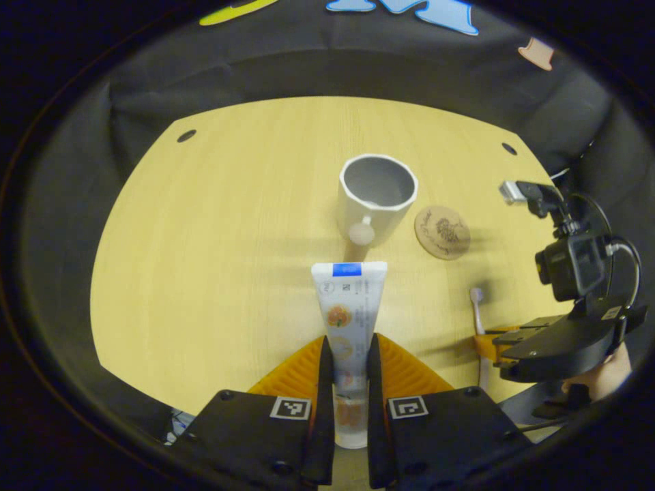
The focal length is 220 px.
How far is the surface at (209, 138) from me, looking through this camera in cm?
The depth is 39.9 centimetres.
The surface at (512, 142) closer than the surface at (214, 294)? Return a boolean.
False
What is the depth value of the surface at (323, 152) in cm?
The depth is 36.2 centimetres.
